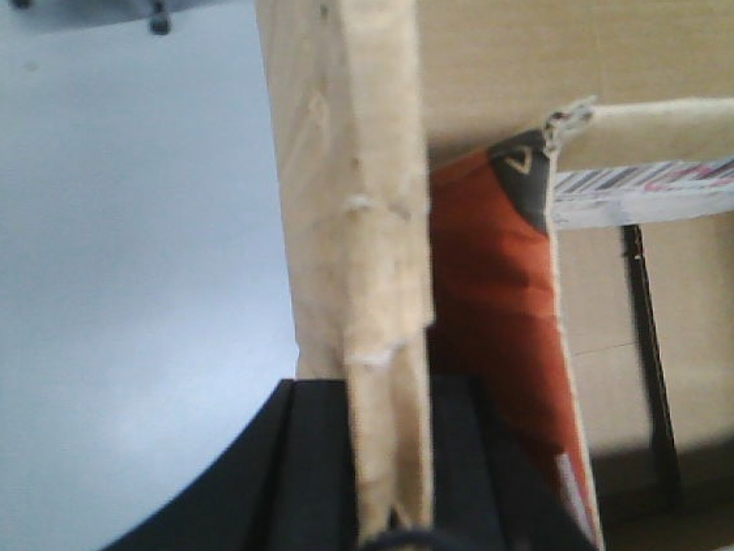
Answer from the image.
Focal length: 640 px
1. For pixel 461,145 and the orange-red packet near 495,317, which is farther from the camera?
Pixel 461,145, by depth.
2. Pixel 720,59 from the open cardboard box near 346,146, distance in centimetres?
Around 26.9 centimeters.
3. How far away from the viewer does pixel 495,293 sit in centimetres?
Roughly 14.9 centimeters from the viewpoint.
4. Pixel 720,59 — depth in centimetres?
Roughly 29.3 centimeters.
